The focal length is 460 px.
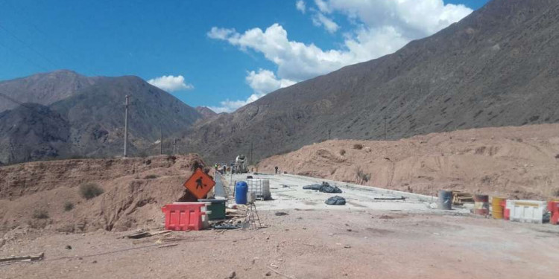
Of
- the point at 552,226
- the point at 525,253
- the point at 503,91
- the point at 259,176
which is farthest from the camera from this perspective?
the point at 503,91

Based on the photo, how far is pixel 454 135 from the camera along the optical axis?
2269 inches

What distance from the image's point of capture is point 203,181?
1333 cm

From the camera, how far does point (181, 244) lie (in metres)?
9.91

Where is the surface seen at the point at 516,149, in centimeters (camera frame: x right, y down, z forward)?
(1768, 72, 3462)

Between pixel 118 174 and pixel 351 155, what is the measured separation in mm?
26425

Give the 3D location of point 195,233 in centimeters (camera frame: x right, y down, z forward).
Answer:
(-204, 228, 1129)

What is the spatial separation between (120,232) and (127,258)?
3548mm

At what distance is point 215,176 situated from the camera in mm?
39031

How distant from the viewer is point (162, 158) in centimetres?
3472

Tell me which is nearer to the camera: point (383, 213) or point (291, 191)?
point (383, 213)

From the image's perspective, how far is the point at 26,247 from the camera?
9.87 meters

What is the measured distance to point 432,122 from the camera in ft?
262

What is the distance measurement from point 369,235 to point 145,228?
608 cm

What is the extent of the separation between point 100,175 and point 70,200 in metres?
9.24

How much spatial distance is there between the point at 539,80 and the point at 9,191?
225ft

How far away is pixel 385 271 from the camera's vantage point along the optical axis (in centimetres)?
816

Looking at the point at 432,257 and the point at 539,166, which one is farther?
the point at 539,166

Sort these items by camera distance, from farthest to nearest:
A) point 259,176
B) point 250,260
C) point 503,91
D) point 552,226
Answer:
point 503,91, point 259,176, point 552,226, point 250,260

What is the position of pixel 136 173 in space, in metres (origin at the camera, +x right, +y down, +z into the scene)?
(-8.52, 2.05, 27.75)

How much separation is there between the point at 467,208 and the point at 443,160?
1316cm

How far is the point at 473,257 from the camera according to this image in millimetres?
9594

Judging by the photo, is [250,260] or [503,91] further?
[503,91]
